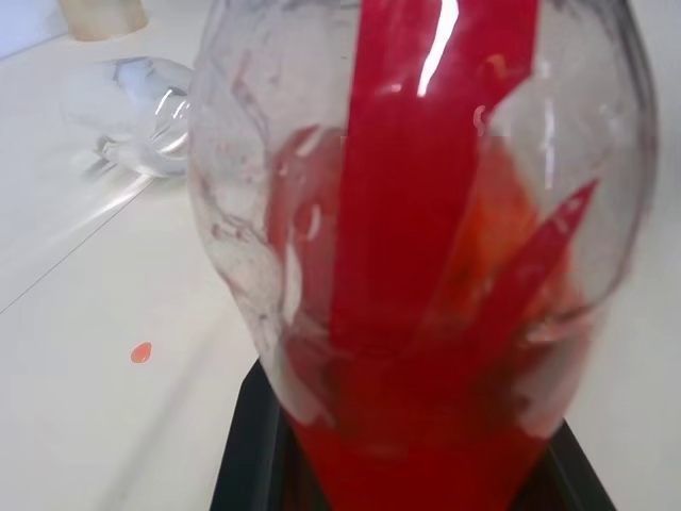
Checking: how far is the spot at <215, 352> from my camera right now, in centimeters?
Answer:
17.6 centimeters
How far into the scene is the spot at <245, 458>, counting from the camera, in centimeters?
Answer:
6.0 centimeters
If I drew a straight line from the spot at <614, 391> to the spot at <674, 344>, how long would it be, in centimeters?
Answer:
3.6 centimeters
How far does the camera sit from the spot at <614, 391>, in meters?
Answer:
0.149 meters
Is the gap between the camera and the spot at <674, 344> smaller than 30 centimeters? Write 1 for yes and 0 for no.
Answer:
1
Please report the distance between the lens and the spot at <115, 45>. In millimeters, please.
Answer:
524 millimeters
